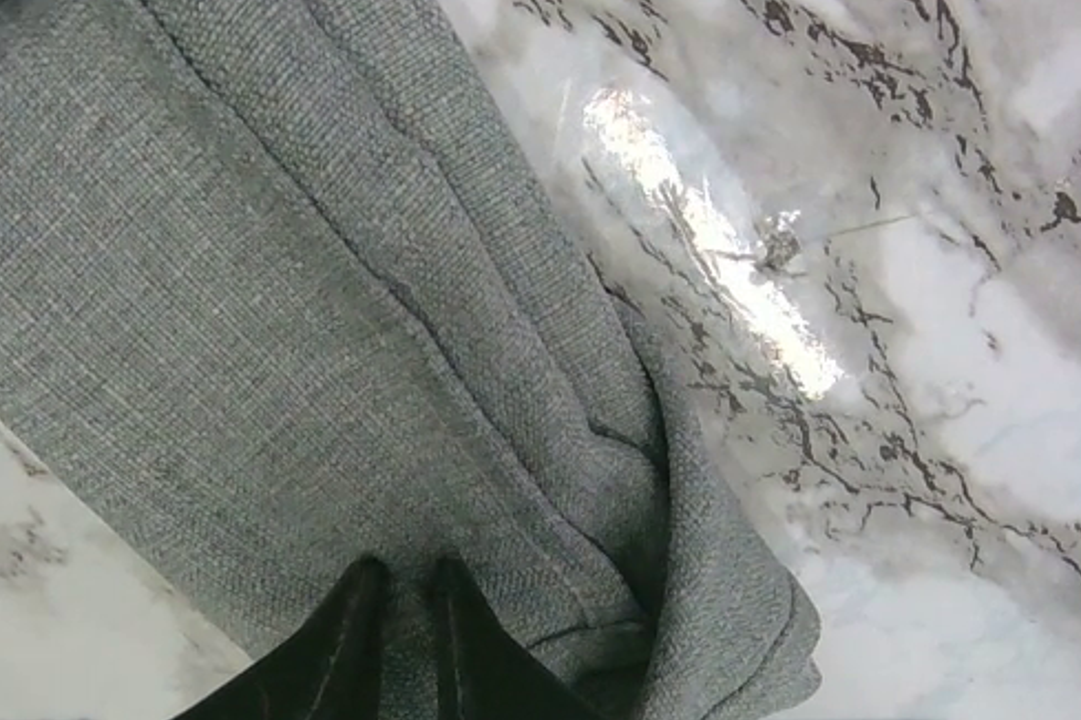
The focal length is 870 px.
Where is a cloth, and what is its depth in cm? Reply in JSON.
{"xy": [204, 202], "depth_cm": 12.5}
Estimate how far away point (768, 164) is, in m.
0.129
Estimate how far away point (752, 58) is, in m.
0.123
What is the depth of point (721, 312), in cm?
13.9
